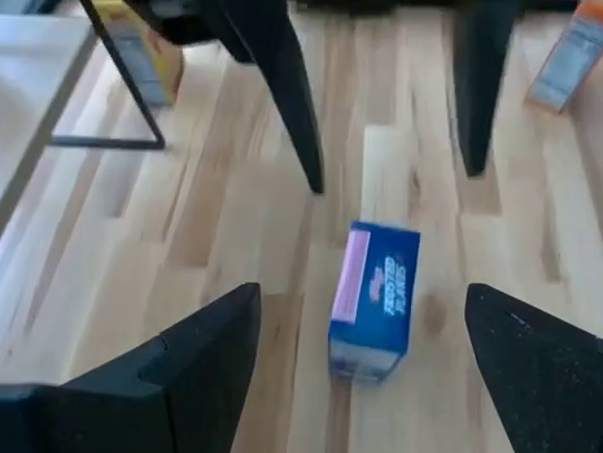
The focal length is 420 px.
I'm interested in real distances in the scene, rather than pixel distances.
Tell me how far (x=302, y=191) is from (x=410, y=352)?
0.178m

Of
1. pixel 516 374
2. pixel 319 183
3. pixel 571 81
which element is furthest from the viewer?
pixel 571 81

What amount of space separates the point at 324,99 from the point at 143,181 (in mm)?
210

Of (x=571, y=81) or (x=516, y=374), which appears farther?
(x=571, y=81)

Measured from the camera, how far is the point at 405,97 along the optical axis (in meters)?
0.461

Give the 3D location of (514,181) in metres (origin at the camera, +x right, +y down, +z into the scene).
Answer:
(0.210, -0.045, 0.400)

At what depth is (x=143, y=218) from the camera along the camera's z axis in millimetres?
407

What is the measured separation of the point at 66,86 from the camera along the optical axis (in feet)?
0.961

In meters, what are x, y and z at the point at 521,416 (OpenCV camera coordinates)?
(0.043, 0.037, 0.078)

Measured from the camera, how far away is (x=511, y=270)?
0.357m

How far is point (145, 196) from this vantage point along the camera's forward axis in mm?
419

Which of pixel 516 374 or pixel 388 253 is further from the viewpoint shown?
pixel 388 253

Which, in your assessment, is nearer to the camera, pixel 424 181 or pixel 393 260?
pixel 393 260

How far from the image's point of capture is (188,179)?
42.5 centimetres

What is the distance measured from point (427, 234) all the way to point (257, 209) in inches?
6.32

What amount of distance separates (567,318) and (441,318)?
0.347 feet

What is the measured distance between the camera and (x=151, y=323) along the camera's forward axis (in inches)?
14.06

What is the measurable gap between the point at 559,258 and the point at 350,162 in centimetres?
21.3

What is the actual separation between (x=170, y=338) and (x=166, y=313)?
30.4 cm

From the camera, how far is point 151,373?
6.3 centimetres

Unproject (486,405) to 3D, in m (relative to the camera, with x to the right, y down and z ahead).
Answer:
(0.141, 0.136, 0.307)

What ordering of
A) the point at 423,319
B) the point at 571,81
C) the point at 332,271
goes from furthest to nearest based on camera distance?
the point at 571,81, the point at 332,271, the point at 423,319

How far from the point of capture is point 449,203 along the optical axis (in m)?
0.394
